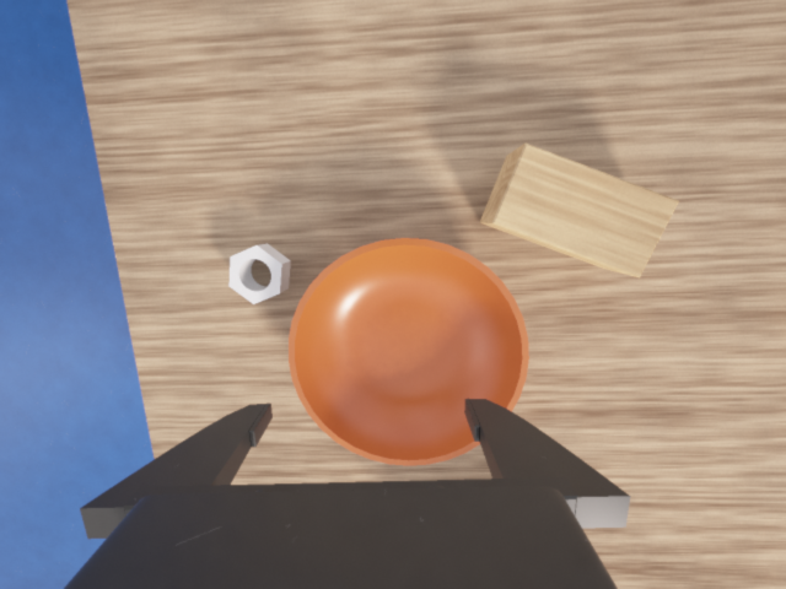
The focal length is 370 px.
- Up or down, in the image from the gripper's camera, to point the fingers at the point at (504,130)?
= up
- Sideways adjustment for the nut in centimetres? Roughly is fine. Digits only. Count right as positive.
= -7
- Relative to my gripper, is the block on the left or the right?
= right
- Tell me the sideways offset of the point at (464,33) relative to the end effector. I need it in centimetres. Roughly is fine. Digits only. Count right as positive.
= 4
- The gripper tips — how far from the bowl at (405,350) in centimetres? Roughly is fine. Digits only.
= 7
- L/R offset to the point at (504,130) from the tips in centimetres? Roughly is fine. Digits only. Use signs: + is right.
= 6
